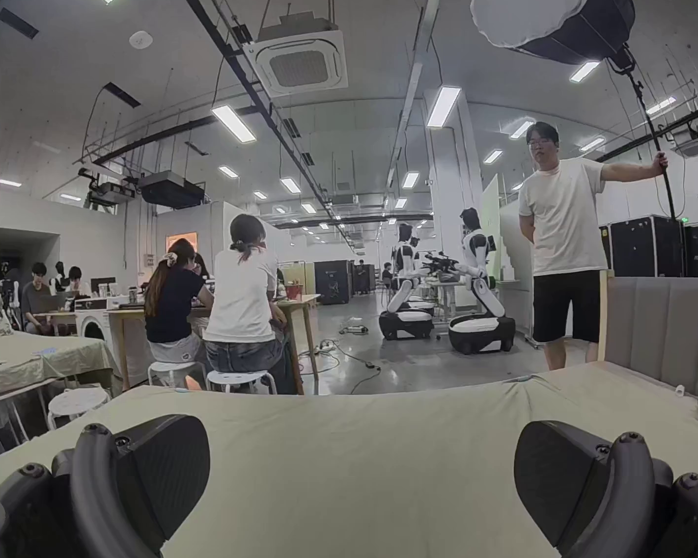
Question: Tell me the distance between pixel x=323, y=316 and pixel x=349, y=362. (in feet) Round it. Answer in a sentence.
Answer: That's roughly 11 feet.

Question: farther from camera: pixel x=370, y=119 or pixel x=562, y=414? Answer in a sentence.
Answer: Pixel x=370, y=119 is deeper.

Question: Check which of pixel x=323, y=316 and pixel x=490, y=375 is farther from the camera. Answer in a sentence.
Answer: Pixel x=323, y=316 is further.

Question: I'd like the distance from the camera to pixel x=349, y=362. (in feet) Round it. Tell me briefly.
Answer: Roughly 9 feet from the viewpoint.

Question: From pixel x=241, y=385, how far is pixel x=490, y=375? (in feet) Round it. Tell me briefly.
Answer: Looks like 6 feet.

